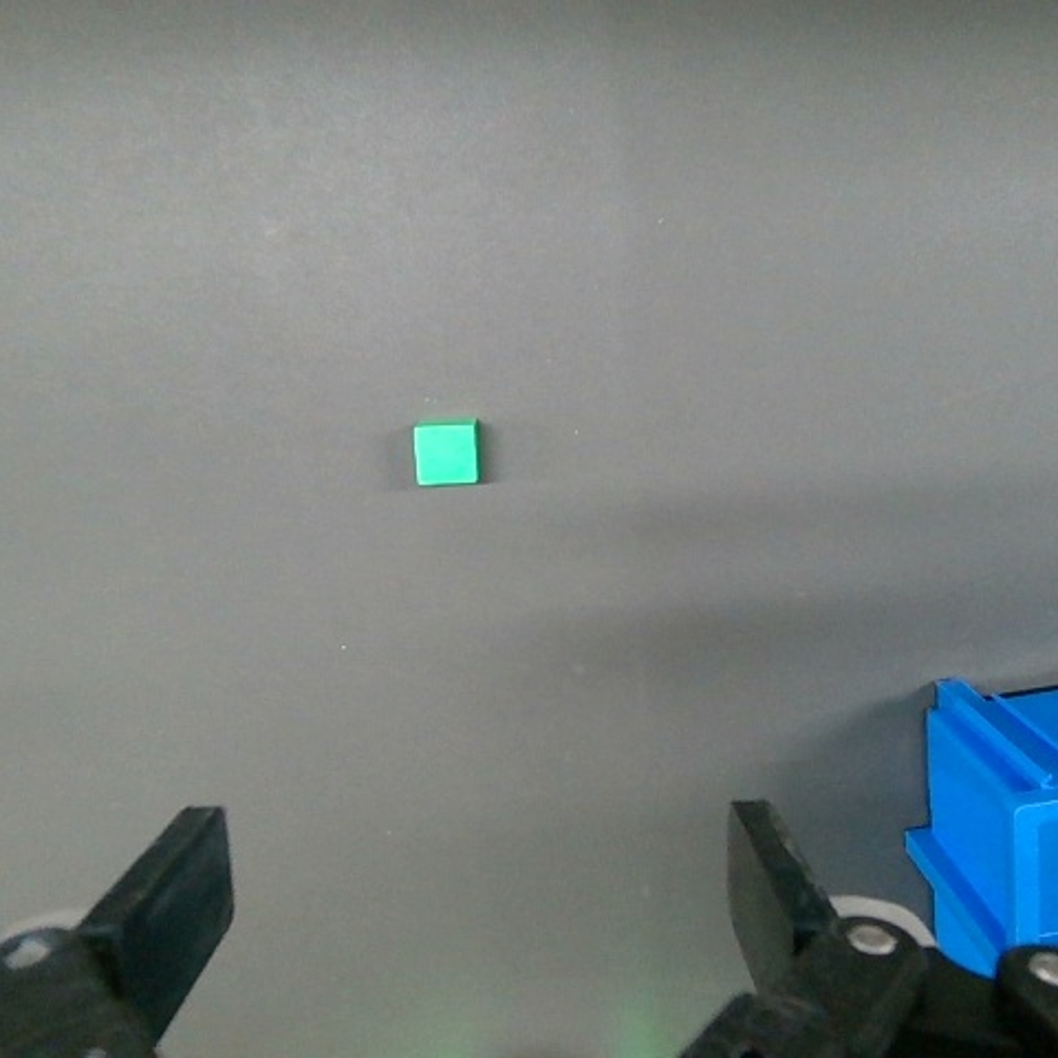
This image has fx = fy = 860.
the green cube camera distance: 20.2in.
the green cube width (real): 1.5in.
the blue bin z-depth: 17.7in.
